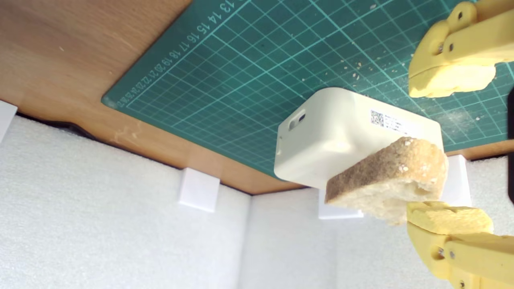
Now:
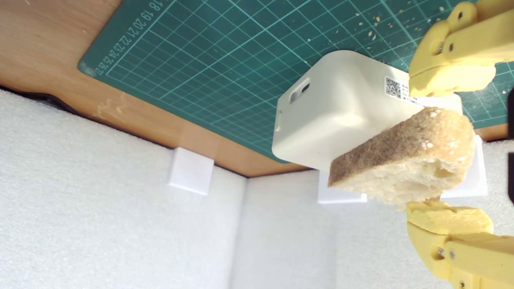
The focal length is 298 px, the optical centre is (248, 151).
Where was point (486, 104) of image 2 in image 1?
[464, 128]
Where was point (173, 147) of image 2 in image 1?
[182, 168]
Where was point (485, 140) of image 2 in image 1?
[468, 159]
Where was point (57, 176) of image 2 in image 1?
[78, 197]
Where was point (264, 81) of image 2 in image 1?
[266, 111]
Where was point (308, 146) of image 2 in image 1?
[306, 168]
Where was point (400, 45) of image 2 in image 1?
[381, 83]
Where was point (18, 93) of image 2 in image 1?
[42, 122]
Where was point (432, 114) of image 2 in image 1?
[406, 143]
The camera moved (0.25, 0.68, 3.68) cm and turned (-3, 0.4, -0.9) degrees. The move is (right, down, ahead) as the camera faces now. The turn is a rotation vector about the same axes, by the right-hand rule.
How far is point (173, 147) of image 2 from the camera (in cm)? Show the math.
Match in image 1: (182, 168)
Lens distortion: small
Without the rotation = (182, 168) rotated by (3, -0.4, 0.9) degrees = (180, 151)
Parallax in x = 180 - 173 = 7 px, too small to triangulate
Depth ≈ 49.4 cm
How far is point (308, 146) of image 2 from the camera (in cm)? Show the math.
Match in image 1: (306, 168)
Lens distortion: small
Without the rotation = (306, 168) rotated by (3, -0.4, 0.9) degrees = (304, 153)
Parallax in y = 153 - 146 = 7 px, too small to triangulate
Depth ≈ 25.8 cm
